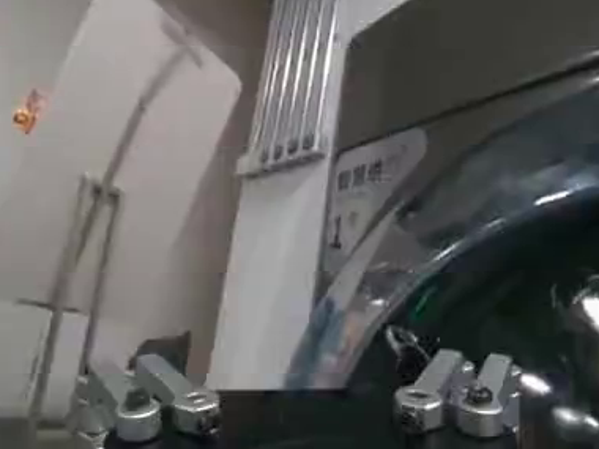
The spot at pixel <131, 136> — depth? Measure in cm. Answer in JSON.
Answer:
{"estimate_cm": 149.7}
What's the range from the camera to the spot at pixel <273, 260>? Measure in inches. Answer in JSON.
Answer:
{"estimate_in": 78.7}
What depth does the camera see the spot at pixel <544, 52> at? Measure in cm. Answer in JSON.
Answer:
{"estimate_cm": 35.8}
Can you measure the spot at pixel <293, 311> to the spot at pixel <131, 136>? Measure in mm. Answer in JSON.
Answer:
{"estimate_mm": 799}
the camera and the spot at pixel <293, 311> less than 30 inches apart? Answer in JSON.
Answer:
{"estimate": false}
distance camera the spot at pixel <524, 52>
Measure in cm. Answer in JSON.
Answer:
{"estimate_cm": 37.2}
